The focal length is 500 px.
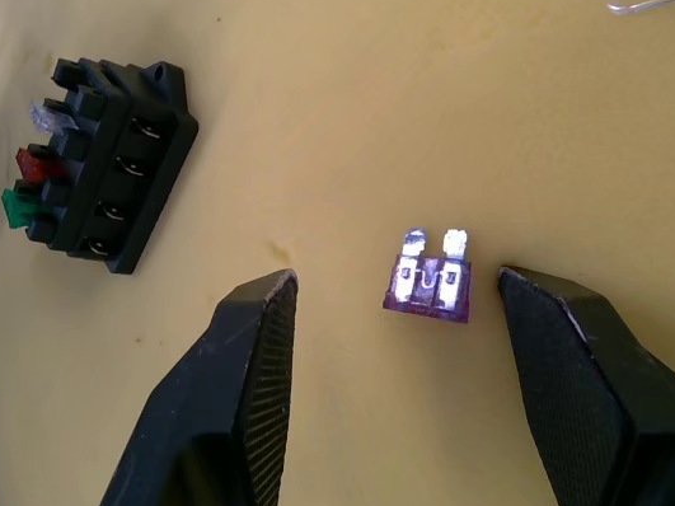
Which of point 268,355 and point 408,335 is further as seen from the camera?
point 408,335

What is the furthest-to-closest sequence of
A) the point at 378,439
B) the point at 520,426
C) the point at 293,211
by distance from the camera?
the point at 293,211 > the point at 378,439 > the point at 520,426

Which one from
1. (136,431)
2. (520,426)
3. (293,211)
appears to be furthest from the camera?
(293,211)

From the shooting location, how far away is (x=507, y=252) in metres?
0.10

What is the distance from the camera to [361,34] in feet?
0.41

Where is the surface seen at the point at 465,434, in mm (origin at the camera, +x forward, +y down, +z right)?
(93, 34, 24)

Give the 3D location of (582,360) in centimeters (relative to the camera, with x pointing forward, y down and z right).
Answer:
(6.9, 1.5, 3.5)

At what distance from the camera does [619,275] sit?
0.08 metres

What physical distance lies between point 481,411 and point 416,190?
0.05m

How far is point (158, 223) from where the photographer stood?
181 mm

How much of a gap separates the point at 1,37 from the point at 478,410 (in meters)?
0.39

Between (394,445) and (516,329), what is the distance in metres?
0.04

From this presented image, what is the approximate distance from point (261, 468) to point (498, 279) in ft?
0.18

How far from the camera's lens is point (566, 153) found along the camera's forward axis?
8.9 centimetres

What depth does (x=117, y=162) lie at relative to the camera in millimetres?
165

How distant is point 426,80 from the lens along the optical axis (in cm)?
11.1

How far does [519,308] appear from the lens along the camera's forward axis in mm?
92

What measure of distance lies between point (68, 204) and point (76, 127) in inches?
1.00

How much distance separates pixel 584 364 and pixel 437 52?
2.92 inches

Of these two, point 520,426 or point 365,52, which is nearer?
point 520,426

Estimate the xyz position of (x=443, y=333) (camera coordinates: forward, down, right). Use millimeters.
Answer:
(101, 16, 22)

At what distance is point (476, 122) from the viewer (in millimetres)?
102

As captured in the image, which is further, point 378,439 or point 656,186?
point 378,439
